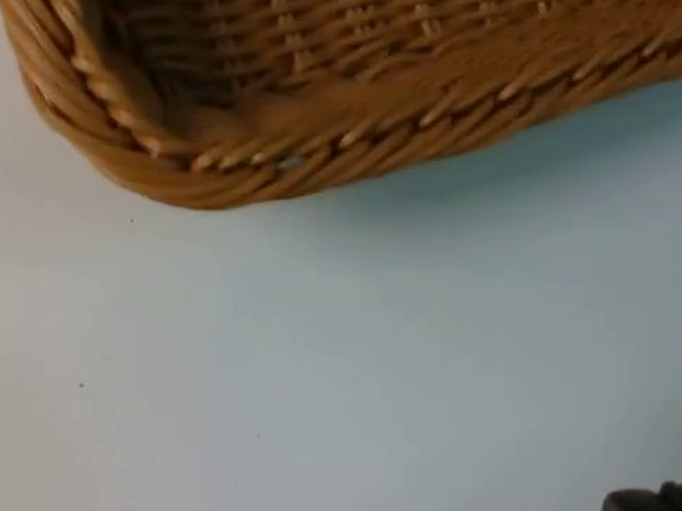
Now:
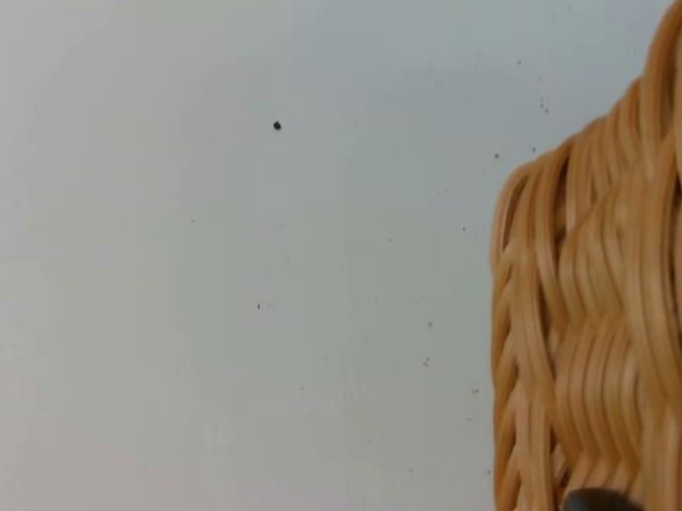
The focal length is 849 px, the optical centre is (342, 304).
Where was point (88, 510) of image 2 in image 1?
out of view
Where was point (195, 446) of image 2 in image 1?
out of view
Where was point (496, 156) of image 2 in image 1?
out of view
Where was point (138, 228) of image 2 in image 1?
out of view
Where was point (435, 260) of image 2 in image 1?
out of view
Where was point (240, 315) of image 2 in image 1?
out of view
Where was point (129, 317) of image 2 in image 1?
out of view
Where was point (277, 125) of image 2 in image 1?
out of view
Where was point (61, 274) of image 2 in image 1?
out of view
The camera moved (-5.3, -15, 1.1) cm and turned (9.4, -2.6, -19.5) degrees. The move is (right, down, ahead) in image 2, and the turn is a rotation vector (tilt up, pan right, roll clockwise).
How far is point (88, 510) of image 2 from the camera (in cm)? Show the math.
Match in image 1: out of view, so can't triangulate
Depth by eye ≈ 22.1 cm
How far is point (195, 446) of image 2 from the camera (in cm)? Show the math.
Match in image 1: out of view, so can't triangulate
Depth by eye ≈ 23.2 cm
